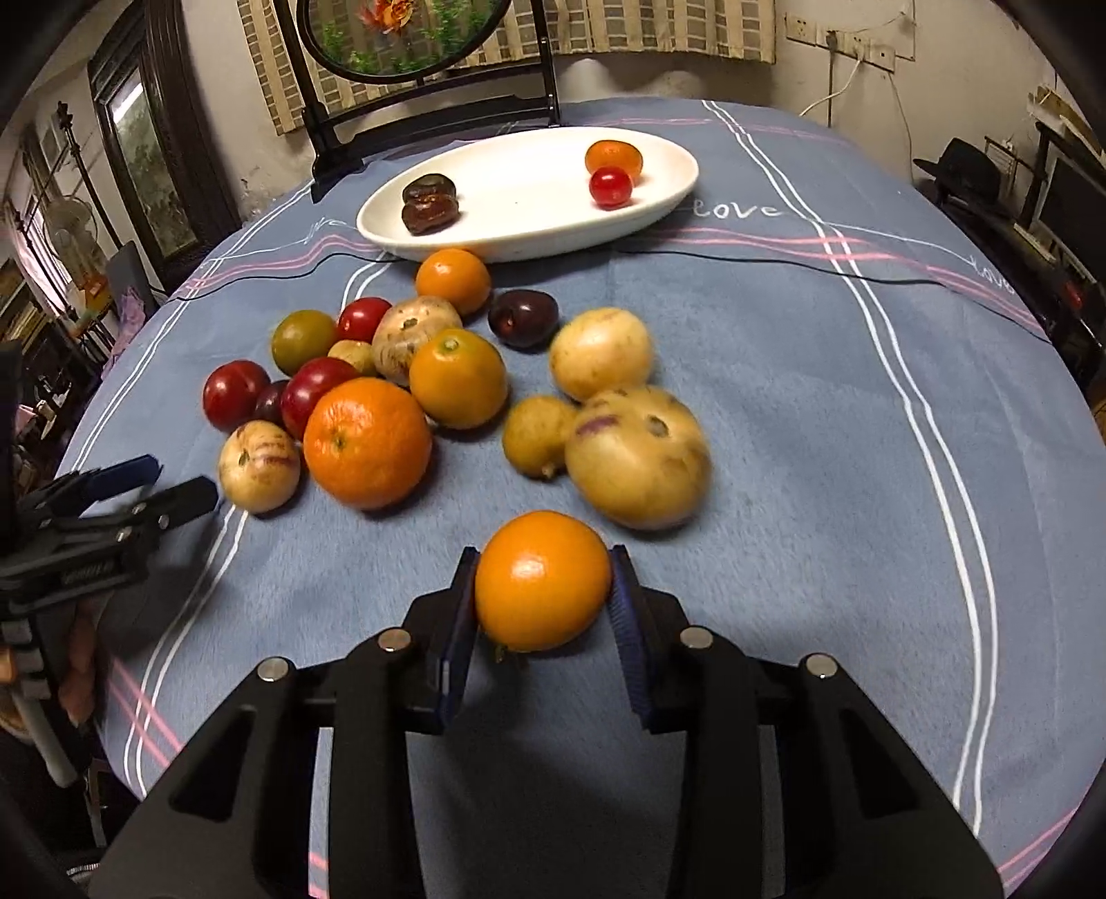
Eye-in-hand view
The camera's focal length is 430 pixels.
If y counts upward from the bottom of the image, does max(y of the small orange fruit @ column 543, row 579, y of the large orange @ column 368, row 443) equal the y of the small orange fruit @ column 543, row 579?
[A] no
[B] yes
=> A
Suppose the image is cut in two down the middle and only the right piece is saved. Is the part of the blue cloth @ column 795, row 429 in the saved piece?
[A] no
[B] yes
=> B
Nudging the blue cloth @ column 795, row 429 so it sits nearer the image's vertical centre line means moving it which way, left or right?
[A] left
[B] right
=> A
